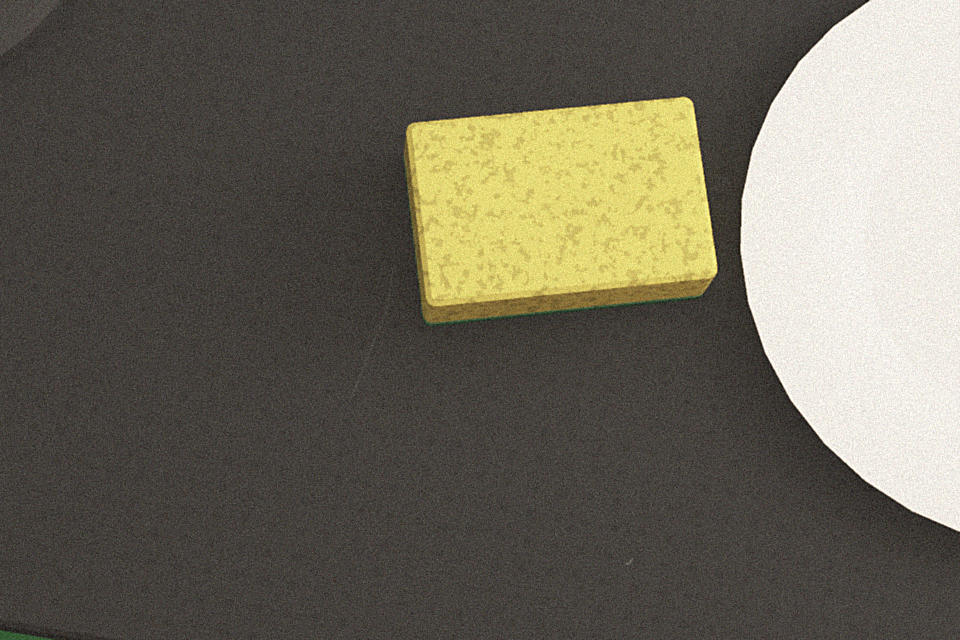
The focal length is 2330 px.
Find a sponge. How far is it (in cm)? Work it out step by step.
Position in the image: (558, 211)
Edge pixels: (411, 226), (705, 195)
Size in the image = √((705 - 411)² + (226 - 195)²) = 296 px
Real size ≈ 11.2 cm
Depth = focal length · real size / size in the image = 2330 · 11.2 / 296 = 88.2 cm
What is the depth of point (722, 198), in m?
0.921
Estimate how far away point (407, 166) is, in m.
0.895
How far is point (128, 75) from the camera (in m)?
0.916
